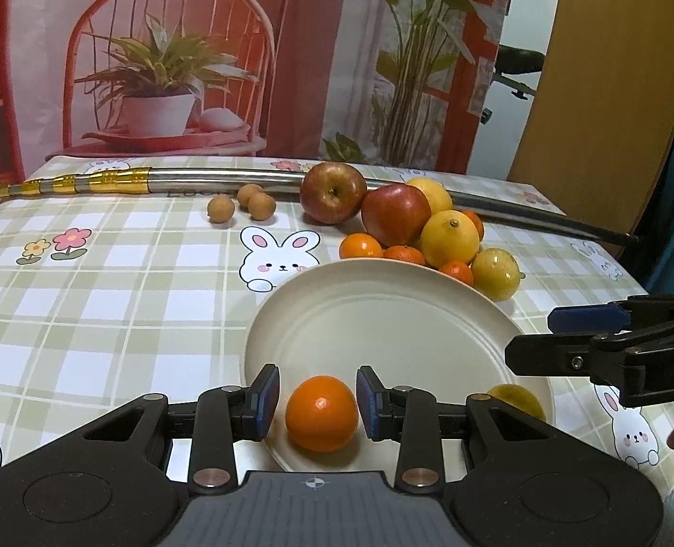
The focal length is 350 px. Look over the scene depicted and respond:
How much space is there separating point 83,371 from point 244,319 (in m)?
0.110

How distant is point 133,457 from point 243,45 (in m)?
0.634

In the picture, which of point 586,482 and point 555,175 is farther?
point 555,175

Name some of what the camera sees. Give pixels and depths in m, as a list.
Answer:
- cream plate (417,300): 0.254 m

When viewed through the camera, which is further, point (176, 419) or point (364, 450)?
point (364, 450)

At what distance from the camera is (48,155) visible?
48.1 centimetres

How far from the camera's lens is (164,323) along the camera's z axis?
0.673 feet

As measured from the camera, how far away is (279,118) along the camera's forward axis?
0.612m

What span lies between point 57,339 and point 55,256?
10.1cm

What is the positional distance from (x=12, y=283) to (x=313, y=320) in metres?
0.247

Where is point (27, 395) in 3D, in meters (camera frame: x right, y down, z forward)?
(-0.178, 0.069, 0.134)

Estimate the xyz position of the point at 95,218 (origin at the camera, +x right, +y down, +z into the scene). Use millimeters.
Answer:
(-233, -57, 283)

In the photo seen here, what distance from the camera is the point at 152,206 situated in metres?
0.316

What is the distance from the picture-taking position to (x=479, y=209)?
40.7 centimetres

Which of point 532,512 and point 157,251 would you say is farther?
point 157,251

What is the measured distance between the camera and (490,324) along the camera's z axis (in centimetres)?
23.9

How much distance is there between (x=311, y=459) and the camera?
0.143 m

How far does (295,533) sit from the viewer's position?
44mm
